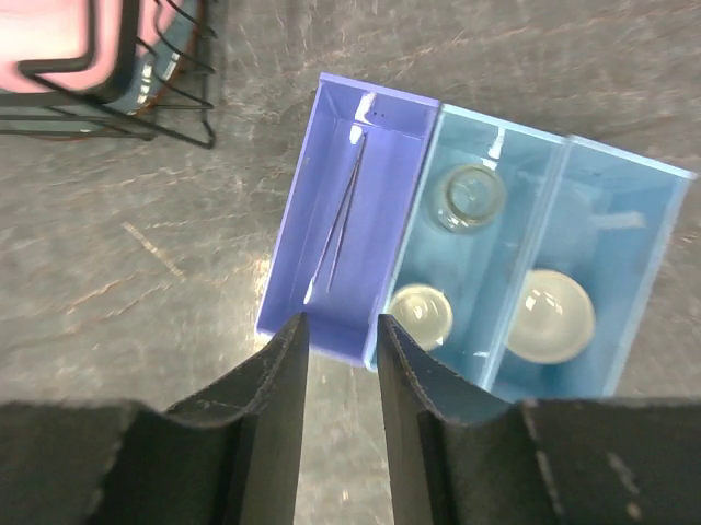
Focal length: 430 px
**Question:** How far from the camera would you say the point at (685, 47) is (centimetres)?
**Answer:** Roughly 31.3 cm.

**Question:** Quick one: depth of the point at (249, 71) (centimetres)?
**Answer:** Roughly 33.7 cm from the viewpoint.

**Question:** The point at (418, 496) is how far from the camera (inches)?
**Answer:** Maybe 2.6 in.

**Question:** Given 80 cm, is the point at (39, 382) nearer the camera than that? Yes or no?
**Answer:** Yes

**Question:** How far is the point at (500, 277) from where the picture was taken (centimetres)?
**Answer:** Somewhere near 28.5 cm.

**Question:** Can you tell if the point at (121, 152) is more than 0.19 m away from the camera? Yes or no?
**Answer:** Yes

